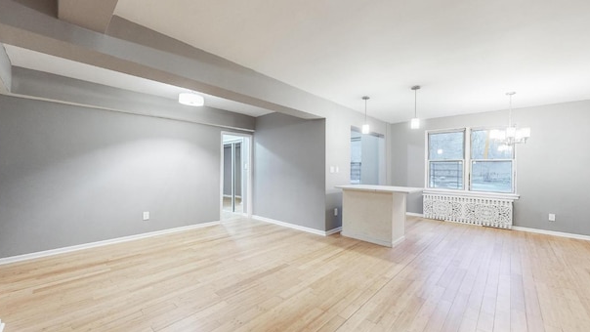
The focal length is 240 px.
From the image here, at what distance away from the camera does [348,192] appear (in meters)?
4.37

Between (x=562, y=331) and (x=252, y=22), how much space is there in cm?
361

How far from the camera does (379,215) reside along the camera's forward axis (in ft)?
13.0

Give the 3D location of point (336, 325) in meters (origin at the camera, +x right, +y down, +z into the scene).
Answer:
(0.34, 1.32, 1.95)

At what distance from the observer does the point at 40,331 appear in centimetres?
188

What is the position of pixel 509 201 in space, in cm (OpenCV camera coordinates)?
(440, 73, 482)

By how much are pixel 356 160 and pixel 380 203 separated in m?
4.26

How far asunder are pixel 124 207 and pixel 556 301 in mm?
5764

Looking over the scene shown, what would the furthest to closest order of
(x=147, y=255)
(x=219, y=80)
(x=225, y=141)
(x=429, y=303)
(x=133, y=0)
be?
(x=225, y=141) > (x=147, y=255) > (x=219, y=80) > (x=429, y=303) > (x=133, y=0)

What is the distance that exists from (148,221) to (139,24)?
11.1ft

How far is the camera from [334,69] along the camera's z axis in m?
3.13

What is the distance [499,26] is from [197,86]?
3.02 meters

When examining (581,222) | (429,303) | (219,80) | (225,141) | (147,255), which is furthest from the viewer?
(225,141)

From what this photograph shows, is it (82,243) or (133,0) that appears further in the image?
(82,243)

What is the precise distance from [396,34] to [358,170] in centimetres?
595

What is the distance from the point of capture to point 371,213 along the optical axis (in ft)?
13.3

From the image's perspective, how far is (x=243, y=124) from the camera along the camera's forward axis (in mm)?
5713

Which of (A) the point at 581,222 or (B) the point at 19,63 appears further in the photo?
(A) the point at 581,222

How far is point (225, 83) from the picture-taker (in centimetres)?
281

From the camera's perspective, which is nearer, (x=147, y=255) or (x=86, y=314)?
(x=86, y=314)

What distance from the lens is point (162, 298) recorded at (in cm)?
236

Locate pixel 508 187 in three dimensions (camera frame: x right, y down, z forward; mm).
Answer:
(4631, 480, 5101)

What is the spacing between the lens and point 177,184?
4.72 metres
